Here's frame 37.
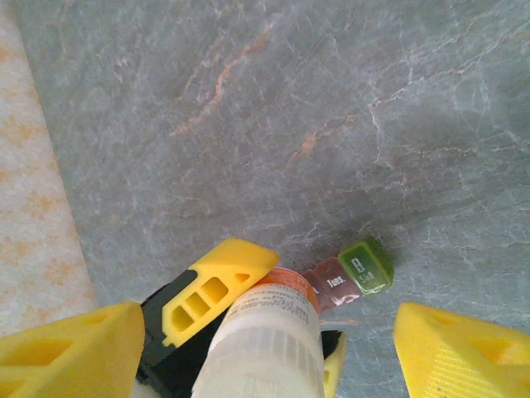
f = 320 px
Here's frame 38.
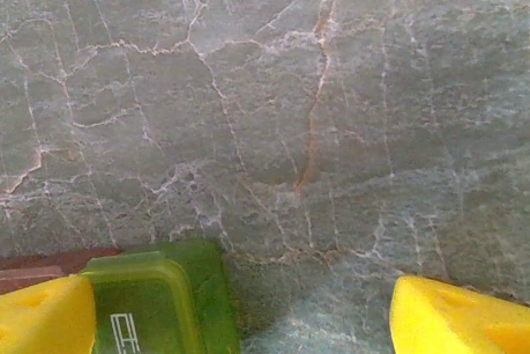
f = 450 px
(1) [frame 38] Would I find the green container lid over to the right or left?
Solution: left
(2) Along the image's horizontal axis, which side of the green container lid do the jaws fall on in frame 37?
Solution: left
